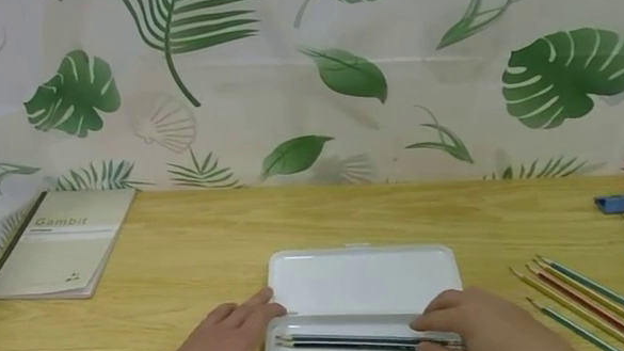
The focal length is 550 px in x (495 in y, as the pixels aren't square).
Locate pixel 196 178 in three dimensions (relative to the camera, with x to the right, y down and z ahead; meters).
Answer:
(-0.163, 0.005, 0.763)

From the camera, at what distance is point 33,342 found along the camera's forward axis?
57.8 cm

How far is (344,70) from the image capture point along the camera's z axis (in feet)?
2.062

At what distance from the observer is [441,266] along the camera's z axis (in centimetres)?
59.6

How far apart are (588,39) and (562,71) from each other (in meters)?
0.044

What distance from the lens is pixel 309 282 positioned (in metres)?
0.596

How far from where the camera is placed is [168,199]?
30.12 inches

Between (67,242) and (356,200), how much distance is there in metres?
0.385

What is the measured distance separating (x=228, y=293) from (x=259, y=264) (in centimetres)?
5.7

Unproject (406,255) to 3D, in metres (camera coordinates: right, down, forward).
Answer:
(0.100, 0.095, 0.610)

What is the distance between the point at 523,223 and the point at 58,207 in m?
0.619

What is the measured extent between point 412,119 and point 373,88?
0.073 metres

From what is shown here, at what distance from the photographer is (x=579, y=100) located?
665 millimetres

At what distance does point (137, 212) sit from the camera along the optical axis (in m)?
0.746

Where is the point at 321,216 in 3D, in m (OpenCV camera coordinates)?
(0.011, 0.060, 0.729)

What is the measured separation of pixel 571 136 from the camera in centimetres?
70.7

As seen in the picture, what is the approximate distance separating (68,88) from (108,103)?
0.175 ft

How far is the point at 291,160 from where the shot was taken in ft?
2.429
